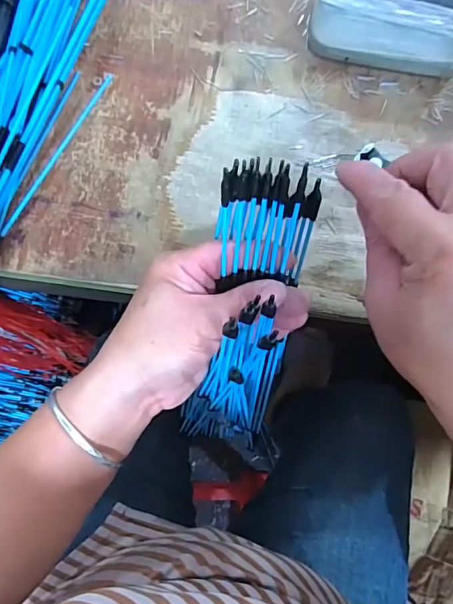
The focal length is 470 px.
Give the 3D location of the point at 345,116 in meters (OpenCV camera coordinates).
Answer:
(0.088, -0.136, 0.362)

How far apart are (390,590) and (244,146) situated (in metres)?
0.405

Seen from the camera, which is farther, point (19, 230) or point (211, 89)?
point (211, 89)

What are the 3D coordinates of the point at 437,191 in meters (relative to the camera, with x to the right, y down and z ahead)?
(0.090, -0.046, 0.206)

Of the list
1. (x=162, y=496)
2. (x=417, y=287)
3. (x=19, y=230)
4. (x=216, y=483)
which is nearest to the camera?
(x=417, y=287)

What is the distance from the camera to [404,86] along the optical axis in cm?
37.2

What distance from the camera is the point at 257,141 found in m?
0.354

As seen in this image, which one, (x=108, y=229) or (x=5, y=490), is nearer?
(x=5, y=490)

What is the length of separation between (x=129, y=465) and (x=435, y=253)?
0.351 meters

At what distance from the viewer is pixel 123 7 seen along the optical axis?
37.5cm

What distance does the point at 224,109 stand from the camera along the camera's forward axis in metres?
0.358

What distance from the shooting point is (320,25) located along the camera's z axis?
1.195 feet

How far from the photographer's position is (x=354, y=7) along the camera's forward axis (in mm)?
367

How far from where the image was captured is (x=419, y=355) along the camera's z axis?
0.661 feet

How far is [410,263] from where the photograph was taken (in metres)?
0.195

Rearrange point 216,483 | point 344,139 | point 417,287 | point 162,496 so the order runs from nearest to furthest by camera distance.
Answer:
point 417,287, point 344,139, point 162,496, point 216,483

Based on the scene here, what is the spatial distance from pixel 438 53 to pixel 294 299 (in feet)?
0.757

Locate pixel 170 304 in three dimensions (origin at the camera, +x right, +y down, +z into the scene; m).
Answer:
(-0.030, 0.002, 0.246)

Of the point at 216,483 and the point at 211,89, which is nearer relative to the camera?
the point at 211,89

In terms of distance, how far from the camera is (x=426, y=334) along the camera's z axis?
19.4 centimetres

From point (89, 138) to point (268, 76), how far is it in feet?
0.462

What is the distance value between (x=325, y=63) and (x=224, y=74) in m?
0.077

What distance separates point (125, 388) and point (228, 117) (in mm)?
220
